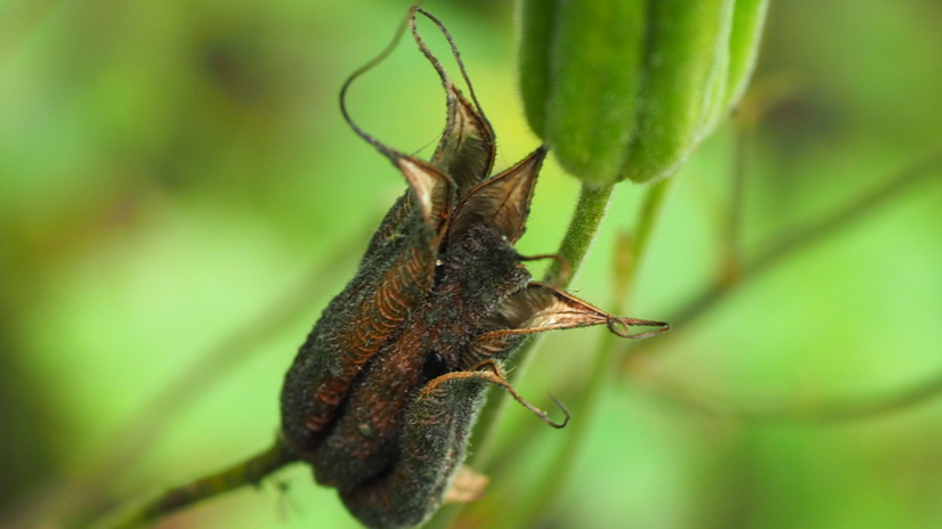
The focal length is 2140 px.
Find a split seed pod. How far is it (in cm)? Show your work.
Position in the image: (427, 323)
Opposite edges: (355, 519), (455, 44)
Apparent span = sqrt((455 - 355)^2 + (519 - 44)^2) = 485 px
Physical span ≈ 1.9 cm
Distance = focal length * physical span / apparent span = 2140 * 1.9 / 485 = 8.4 cm
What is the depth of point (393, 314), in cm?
8.5
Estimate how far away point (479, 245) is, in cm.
8.4
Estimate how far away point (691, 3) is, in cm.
8.2
